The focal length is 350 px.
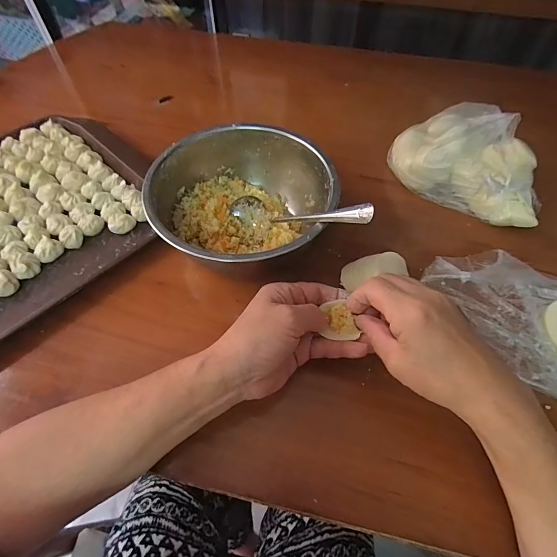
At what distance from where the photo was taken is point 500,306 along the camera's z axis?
1.114 feet

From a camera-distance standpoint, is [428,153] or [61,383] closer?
[61,383]

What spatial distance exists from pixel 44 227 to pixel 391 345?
0.39 m

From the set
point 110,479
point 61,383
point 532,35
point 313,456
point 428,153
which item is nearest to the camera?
point 110,479

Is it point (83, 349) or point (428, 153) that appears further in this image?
point (428, 153)

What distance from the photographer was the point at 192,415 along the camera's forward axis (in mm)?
262

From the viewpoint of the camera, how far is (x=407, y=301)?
0.826ft

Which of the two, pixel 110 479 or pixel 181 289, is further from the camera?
pixel 181 289

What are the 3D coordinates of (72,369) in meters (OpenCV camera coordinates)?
(-0.196, 0.086, 0.331)

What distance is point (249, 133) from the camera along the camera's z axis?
408 mm

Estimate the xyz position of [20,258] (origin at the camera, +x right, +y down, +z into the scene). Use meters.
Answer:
(-0.267, -0.020, 0.362)

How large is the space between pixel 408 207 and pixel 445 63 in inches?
20.10

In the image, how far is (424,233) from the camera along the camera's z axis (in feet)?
1.40

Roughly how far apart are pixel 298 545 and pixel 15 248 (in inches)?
20.67

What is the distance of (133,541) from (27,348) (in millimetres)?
320

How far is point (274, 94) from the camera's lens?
0.86 m

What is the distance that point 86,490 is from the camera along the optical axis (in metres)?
0.24

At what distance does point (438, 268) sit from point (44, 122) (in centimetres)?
56.4

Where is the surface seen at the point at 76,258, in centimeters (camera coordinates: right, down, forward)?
(-22.4, -2.2, 38.9)

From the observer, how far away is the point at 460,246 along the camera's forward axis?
41.0 cm

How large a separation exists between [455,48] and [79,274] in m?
0.83

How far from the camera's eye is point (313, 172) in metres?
0.39

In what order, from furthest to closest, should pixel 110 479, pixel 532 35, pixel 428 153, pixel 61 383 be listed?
pixel 532 35, pixel 428 153, pixel 61 383, pixel 110 479
